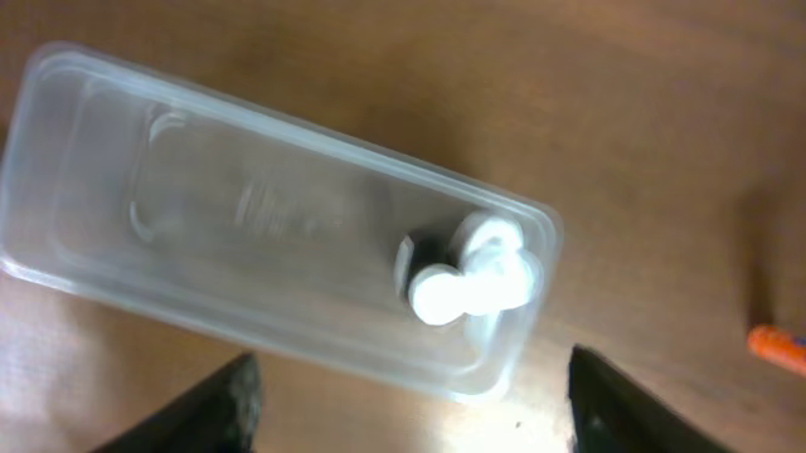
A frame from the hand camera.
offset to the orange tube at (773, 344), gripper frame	Right by 32.9 centimeters; down by 17.3 centimeters; forward by 21.2 centimeters
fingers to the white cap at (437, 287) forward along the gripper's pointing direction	12.6 centimeters
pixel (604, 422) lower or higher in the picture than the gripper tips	Lower
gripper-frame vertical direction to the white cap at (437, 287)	Down
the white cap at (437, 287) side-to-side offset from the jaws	Right by 2.1 centimeters
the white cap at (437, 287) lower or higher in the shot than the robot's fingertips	Higher
